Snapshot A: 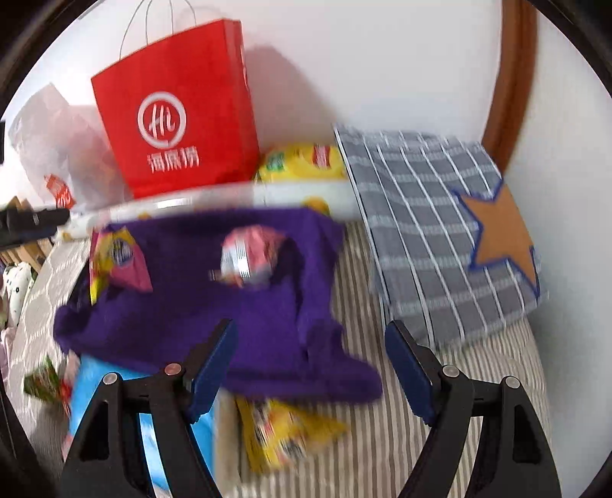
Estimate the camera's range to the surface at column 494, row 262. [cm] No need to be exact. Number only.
23

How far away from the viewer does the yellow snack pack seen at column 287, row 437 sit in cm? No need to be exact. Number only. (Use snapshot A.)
12

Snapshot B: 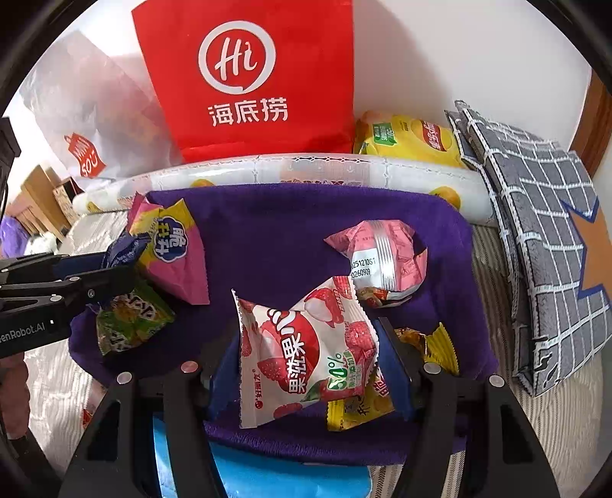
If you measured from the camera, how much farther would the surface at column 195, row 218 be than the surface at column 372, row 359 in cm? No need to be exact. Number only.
13

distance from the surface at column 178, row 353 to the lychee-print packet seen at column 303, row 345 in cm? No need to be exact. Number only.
12

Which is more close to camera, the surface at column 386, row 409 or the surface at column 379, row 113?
surface at column 386, row 409

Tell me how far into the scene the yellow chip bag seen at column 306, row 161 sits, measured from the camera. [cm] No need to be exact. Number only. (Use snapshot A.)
34

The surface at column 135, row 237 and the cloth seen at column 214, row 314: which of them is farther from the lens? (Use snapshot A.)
surface at column 135, row 237

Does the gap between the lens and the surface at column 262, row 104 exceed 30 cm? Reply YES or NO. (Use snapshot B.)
NO

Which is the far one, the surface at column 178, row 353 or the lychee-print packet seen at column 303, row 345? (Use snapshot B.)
surface at column 178, row 353

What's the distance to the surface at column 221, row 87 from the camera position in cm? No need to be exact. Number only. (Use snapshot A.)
20

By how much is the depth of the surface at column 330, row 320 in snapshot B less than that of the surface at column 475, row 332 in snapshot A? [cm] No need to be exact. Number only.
9

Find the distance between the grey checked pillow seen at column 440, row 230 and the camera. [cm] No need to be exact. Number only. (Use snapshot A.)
25

